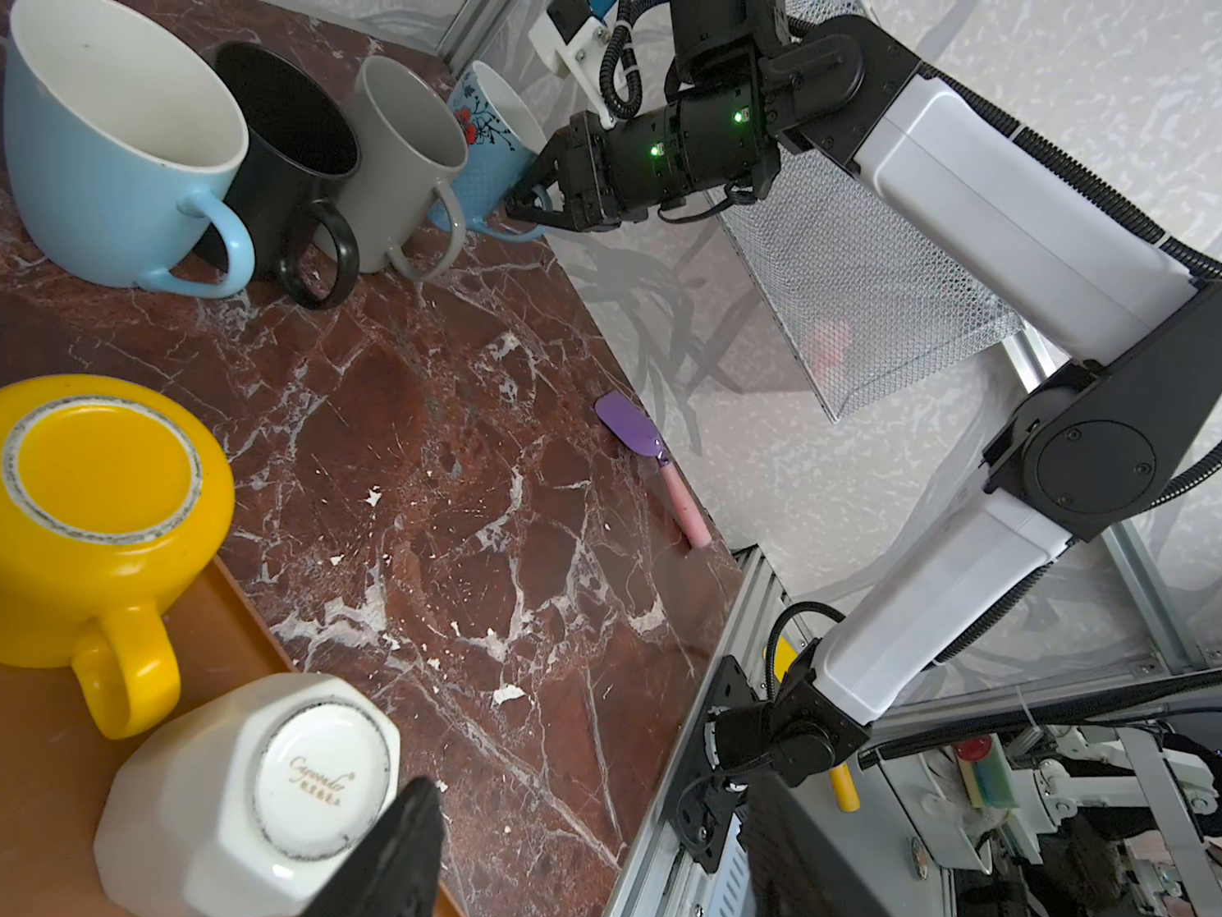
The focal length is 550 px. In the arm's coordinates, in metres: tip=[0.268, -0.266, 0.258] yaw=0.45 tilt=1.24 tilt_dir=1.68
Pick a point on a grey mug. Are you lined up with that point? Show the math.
Grey mug: at (407, 162)
Going straight down, the gripper lands at: (286, 868)
Error right in the picture ≈ -0.038 m, ignoring height (the point only appears right of the landing spot because of the viewpoint)
Error up in the picture ≈ 0.365 m
Picture right, in the arm's axes = (cos(yaw), sin(yaw)) = (cos(0.45), sin(0.45)) = (0.900, 0.435)
Picture up, in the arm's axes = (-sin(yaw), cos(yaw)) = (-0.435, 0.900)
Move = error right · picture right + error up · picture up = -0.038 · (0.900, 0.435) + 0.365 · (-0.435, 0.900) = (-0.193, 0.312) m
Goal = tip + move = (0.268, -0.266) + (-0.193, 0.312) = (0.075, 0.046) m
Length of the move = √((-0.193)² + 0.312²) = 0.367 m
Lined up (within 0.02 m)? 0.367 ≥ 0.02, so no
